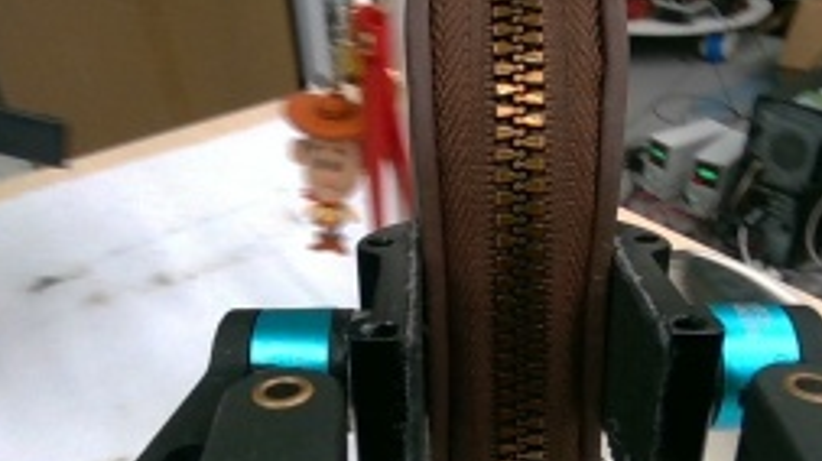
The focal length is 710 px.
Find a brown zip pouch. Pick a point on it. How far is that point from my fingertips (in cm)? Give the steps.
Where the fingertips would meet: pixel (506, 362), depth: about 11.2 cm
Brown zip pouch: pixel (514, 37), depth: about 9.4 cm
Forward = object depth - fingertip depth = 9.4 - 11.2 = -1.8 cm
Right of the fingertips: about 0.0 cm
Down from the fingertips: about -4.4 cm
Total distance = sqrt(forward^2 + right^2 + down^2) = sqrt((-1.8)^2 + 0.0^2 + (-4.4)^2) = 4.8 cm
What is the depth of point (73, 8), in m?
1.57
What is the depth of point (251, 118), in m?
0.64
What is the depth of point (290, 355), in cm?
9.0
